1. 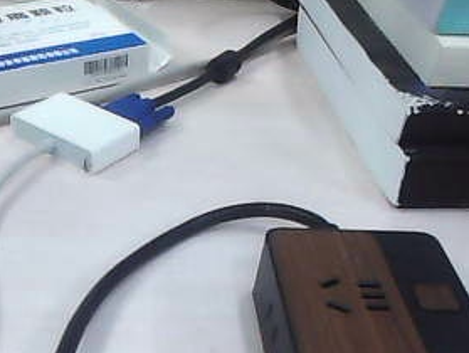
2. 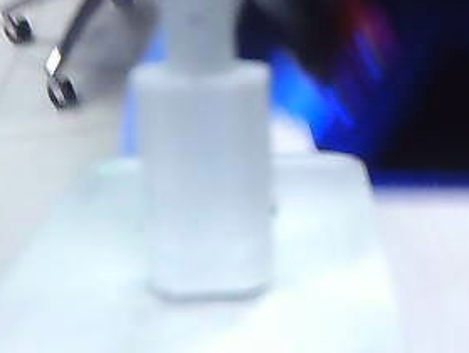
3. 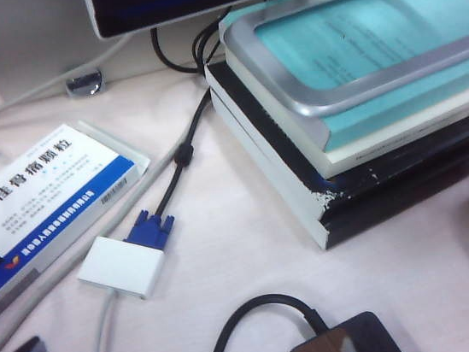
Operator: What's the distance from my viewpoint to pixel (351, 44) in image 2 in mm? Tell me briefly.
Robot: Approximately 101 millimeters.
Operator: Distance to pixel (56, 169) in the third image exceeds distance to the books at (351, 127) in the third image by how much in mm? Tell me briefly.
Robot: Just about 55 millimeters.
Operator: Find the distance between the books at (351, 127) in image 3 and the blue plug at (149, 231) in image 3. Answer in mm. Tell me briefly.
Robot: Best guess: 189 millimeters.
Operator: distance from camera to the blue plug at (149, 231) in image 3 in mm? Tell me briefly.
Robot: Around 335 millimeters.
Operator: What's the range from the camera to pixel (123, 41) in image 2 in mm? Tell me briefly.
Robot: Approximately 1988 millimeters.
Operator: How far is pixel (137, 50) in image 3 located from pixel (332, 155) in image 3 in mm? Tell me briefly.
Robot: That's roughly 275 millimeters.
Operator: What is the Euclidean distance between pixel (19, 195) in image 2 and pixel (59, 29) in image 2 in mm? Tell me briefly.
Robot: Close to 685 millimeters.
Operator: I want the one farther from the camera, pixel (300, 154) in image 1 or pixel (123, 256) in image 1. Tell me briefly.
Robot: Pixel (300, 154) in image 1 is more distant.
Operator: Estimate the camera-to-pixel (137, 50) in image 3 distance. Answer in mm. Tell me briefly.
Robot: Looks like 462 millimeters.
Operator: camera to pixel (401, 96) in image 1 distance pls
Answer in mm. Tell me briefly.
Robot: Roughly 397 millimeters from the viewpoint.
